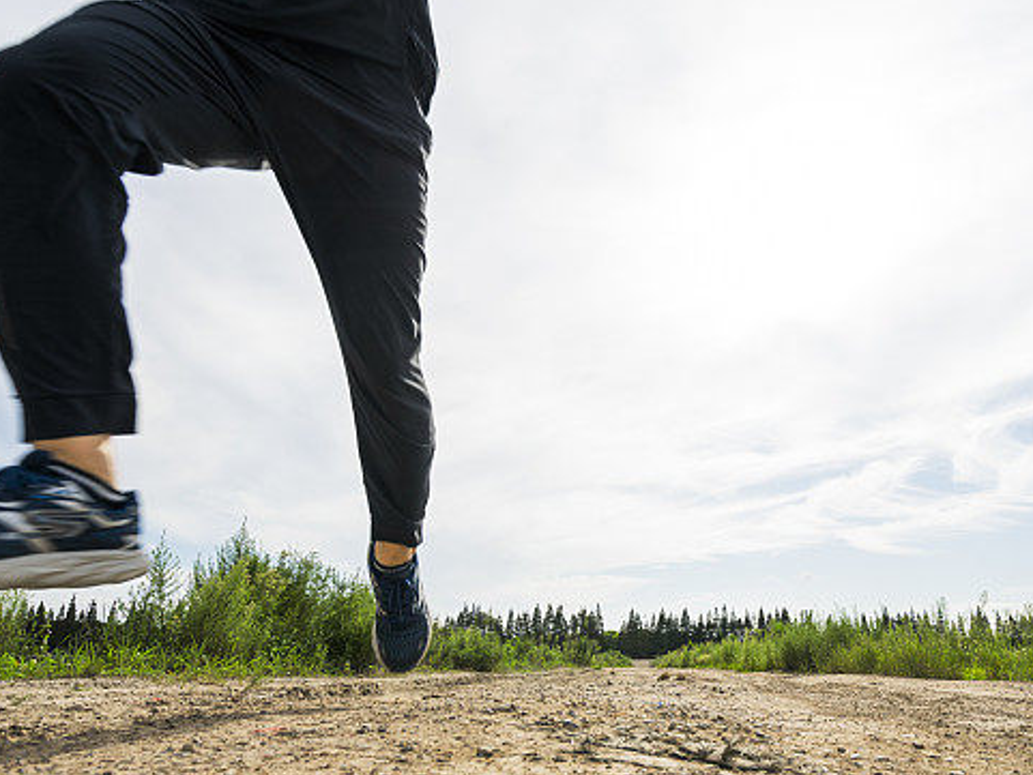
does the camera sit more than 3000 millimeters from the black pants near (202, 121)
no
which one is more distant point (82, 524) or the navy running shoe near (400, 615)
the navy running shoe near (400, 615)
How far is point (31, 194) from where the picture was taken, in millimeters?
roughly 961 millimeters
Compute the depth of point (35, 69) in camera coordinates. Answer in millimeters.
roughly 958 millimeters
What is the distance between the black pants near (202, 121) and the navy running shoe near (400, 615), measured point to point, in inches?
roughly 31.4 inches
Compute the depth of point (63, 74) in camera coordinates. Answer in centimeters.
roughly 97.2 centimeters
